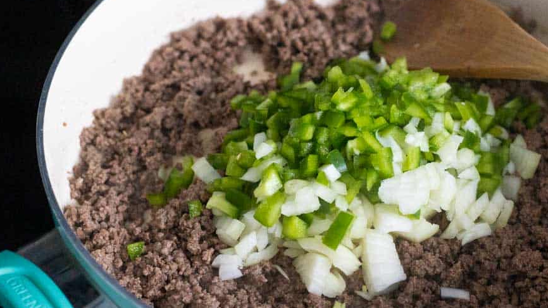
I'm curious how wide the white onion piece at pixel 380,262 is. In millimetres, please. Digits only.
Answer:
15
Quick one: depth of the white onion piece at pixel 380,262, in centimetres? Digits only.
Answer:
48
